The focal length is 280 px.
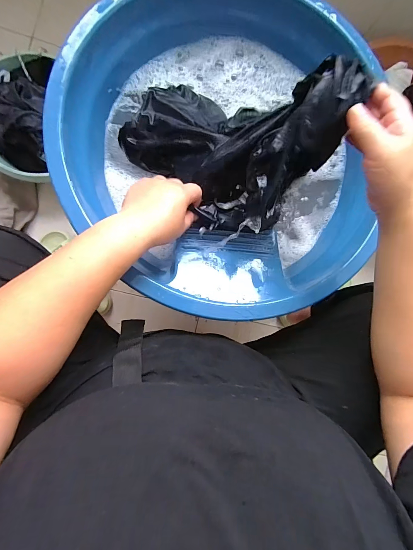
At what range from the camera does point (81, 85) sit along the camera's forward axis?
0.389m

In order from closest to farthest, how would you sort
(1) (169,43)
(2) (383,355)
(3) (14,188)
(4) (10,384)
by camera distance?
1. (4) (10,384)
2. (2) (383,355)
3. (1) (169,43)
4. (3) (14,188)

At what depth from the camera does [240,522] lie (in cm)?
16.3

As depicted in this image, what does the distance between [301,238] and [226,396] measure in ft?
1.076

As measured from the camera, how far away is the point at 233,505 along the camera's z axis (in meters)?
0.169

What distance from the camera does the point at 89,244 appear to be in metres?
0.281

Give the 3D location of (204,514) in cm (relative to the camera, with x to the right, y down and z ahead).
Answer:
(-0.1, 13.9, 16.4)

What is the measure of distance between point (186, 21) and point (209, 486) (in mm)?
582

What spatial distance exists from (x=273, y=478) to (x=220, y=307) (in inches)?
8.34

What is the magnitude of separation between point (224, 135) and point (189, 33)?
214 mm

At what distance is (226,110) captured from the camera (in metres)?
0.467

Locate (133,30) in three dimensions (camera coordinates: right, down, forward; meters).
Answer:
(-0.105, -0.351, 0.410)

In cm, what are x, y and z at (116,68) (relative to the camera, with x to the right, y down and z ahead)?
(-13.4, -30.7, 42.5)

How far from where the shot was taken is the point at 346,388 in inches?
13.69

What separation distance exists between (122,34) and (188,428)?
50.3cm

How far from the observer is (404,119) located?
0.874 ft

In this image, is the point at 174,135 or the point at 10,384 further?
the point at 174,135

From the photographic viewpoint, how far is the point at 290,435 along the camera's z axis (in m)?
0.205

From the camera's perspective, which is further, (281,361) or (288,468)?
(281,361)

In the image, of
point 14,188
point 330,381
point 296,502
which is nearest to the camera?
point 296,502

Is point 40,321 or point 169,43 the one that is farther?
point 169,43

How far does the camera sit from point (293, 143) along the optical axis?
306mm

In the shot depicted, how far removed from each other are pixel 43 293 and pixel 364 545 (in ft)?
0.936
